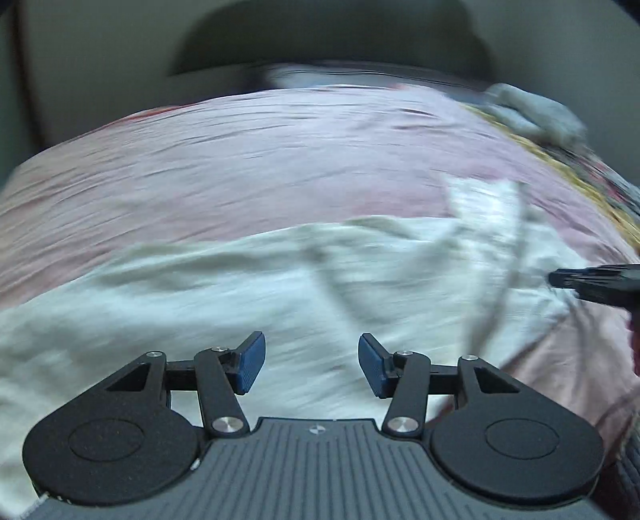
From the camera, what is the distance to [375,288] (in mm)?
273

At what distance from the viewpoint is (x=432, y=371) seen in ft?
0.306

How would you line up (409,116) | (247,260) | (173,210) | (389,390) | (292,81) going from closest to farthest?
(389,390) < (247,260) < (173,210) < (409,116) < (292,81)

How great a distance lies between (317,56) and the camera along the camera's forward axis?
1.258 metres

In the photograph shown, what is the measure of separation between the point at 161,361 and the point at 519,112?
4.189 feet

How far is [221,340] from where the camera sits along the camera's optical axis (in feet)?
0.719

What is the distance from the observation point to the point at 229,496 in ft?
0.137

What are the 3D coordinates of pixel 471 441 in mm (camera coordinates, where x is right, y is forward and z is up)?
(34, 54, -36)

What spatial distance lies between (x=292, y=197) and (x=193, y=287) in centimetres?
18.2

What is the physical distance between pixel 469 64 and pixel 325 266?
220.6 cm

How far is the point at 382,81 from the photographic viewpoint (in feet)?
3.942

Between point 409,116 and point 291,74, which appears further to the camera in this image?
point 291,74

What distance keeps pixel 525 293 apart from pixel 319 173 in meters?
0.313

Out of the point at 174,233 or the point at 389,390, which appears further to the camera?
the point at 174,233

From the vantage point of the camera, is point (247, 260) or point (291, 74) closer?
point (247, 260)

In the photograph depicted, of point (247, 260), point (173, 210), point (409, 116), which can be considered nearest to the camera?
point (247, 260)

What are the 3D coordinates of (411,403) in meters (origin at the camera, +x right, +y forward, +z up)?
(0.025, 0.072, -0.033)

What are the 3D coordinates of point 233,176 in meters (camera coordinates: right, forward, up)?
(-0.116, 0.388, 0.139)

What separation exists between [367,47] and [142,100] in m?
1.230

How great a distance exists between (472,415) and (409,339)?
18.7cm

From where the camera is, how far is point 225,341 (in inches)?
8.64

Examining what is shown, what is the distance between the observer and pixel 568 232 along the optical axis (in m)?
0.392

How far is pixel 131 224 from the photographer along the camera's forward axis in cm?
30.9
